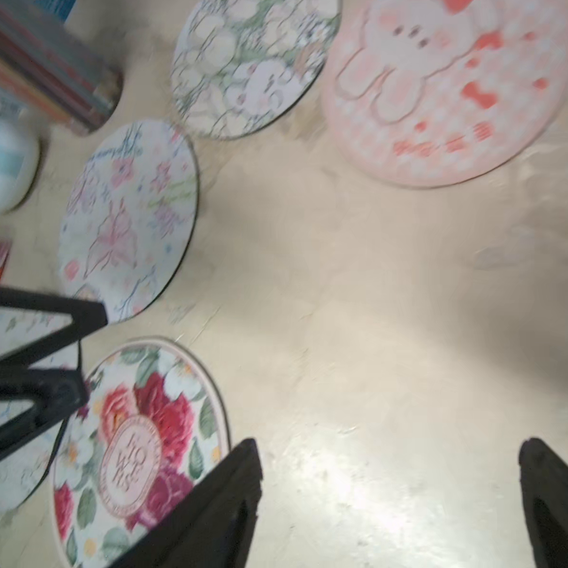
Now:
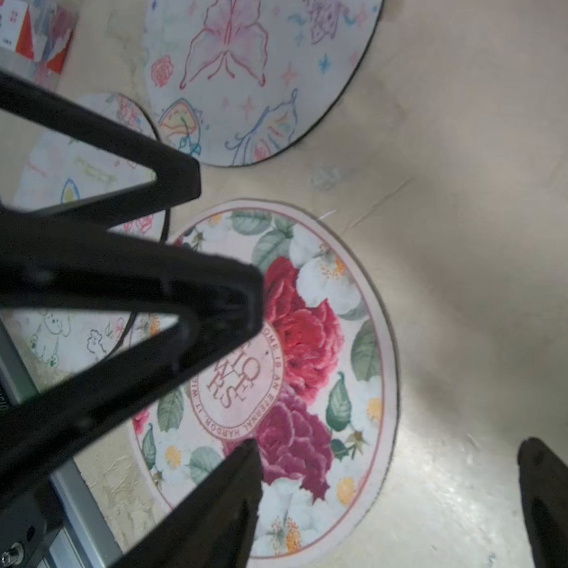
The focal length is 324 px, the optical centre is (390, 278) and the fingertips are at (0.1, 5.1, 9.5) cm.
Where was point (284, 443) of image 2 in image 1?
[165, 501]
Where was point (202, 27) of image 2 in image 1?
[96, 238]
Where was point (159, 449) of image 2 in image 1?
[79, 545]
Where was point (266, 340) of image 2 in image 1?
[148, 431]
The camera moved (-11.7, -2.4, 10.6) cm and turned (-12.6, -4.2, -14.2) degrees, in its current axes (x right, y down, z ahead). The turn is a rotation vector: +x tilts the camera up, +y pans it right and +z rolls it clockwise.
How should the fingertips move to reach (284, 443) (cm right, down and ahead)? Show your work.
Same point in image 1: (165, 501)
Lens distortion: small
Without the rotation = (165, 501) rotated by (12.6, 4.2, 14.2) degrees = (185, 353)
Shift in x = 185 - 284 = -99 px
Pixels from centre = 185 - 390 = -205 px
Depth = (focal length * move right - pixels from centre * move ahead) / shift = (324 * (-11.7) - (-205) * 10.6) / (-99) = (-3790.8 - (-2173)) / (-99) = -1617.8 / (-99) = 16.3 cm
Right of the camera: about -5.4 cm
Down from the camera: about 7.8 cm
From the fingertips = (right, down, depth) - fingertips = (-5.4, 7.8, 16.3) - (0.1, 5.1, 9.5) = (-5.5, 2.7, 6.8) cm
Between the fingers? no
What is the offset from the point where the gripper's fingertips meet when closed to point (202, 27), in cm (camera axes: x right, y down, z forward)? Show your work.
Same point in image 1: (96, 238)
Lens distortion: small, but non-square pixels can throw off triangulation
Depth by eye: about 20.0 cm
Right of the camera: about -11.7 cm
Down from the camera: about -14.5 cm
From the fingertips = (right, down, depth) - fingertips = (-11.7, -14.5, 20.0) - (0.1, 5.1, 9.5) = (-11.8, -19.6, 10.5) cm
Between the fingers? no
